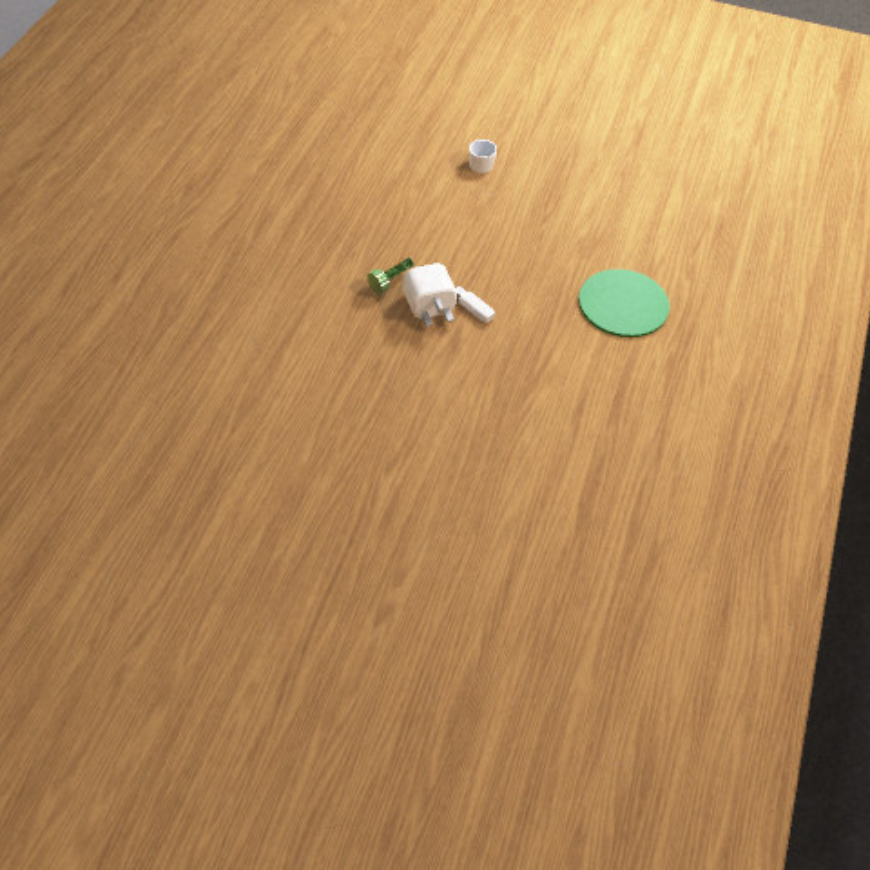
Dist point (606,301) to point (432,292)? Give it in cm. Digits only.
18.1
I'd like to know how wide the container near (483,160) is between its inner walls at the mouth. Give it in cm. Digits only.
2.8
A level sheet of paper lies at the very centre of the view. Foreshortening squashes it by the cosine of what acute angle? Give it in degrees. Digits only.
37
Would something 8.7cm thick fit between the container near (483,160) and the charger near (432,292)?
yes
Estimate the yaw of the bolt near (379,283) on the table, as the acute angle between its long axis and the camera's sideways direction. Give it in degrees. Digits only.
42
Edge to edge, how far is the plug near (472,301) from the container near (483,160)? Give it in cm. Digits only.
18.4
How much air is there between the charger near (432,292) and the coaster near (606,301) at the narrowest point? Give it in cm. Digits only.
12.6
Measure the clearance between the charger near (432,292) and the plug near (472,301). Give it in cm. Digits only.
0.6
